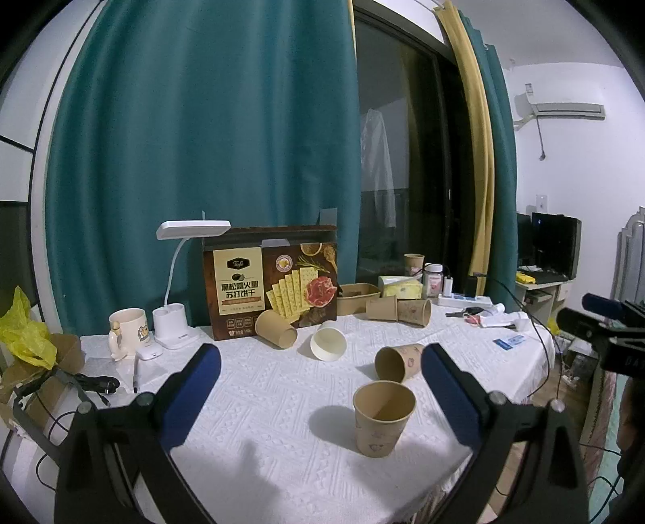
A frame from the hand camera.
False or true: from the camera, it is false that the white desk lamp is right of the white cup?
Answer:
true
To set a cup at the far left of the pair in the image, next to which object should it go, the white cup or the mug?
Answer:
the mug
